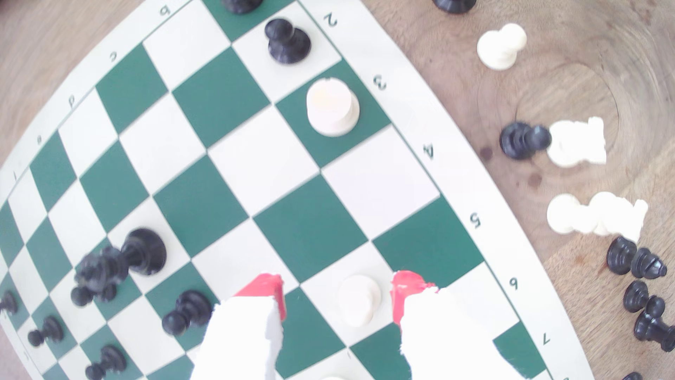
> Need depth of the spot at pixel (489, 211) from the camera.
about 0.186 m
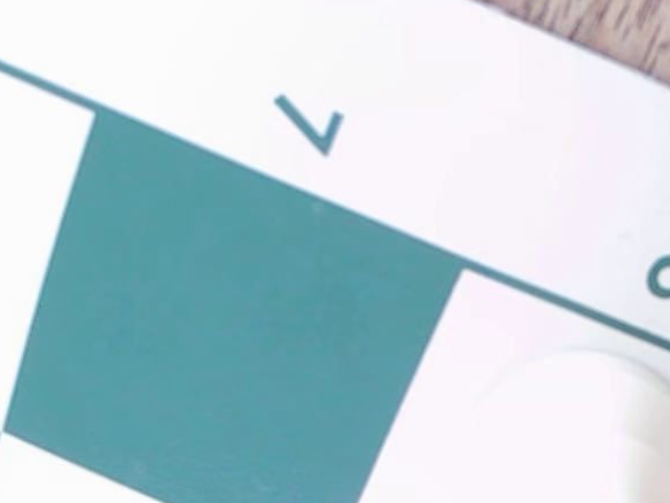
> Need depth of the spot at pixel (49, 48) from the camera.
about 0.128 m
